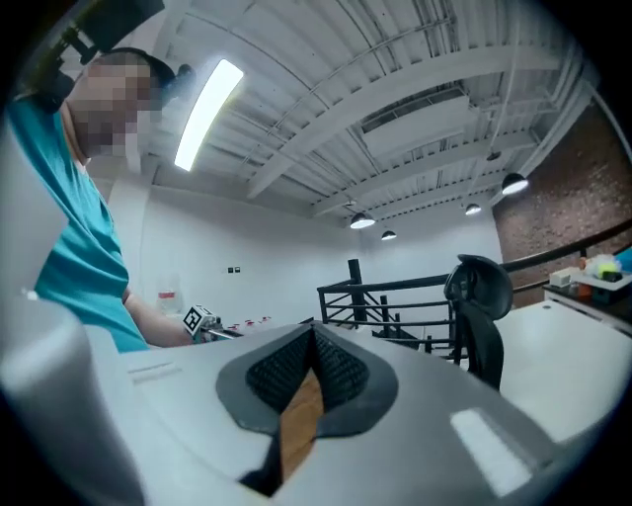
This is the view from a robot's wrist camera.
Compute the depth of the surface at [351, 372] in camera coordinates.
about 62 millimetres
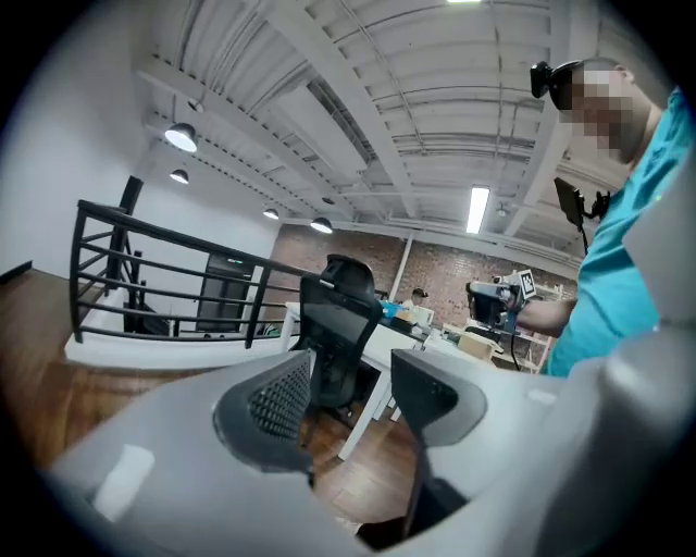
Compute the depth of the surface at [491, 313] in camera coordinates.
about 322 millimetres
